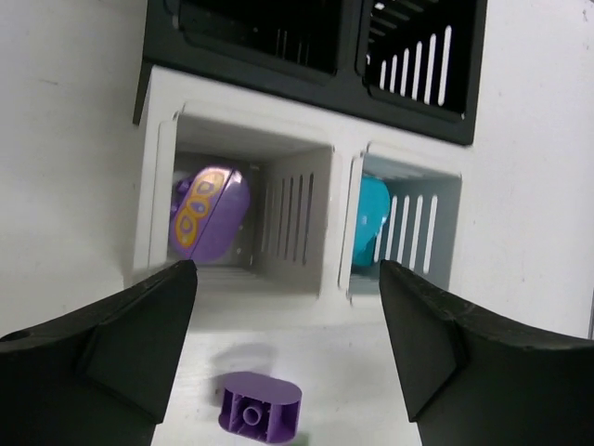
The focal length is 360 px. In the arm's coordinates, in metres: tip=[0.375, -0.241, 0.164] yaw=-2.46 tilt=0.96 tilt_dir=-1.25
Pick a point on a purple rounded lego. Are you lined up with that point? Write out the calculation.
Purple rounded lego: at (209, 213)
Going straight down, the gripper lands at: (225, 251)
Offset right in the picture ≈ -0.011 m
Offset up in the picture ≈ 0.024 m
Picture right, in the arm's axes = (cos(yaw), sin(yaw)) = (cos(-2.46), sin(-2.46)) = (-0.777, -0.630)
Picture up, in the arm's axes = (-sin(yaw), cos(yaw)) = (0.630, -0.777)
Move = offset right × picture right + offset up × picture up = -0.011 × (-0.777, -0.630) + 0.024 × (0.630, -0.777) = (0.024, -0.012) m
Goal = tip + move = (0.375, -0.241) + (0.024, -0.012) = (0.399, -0.253) m
Distance to move = √(0.024² + (-0.012)²) = 0.027 m
Lined up (within 0.02 m)? 0.027 ≥ 0.02, so no
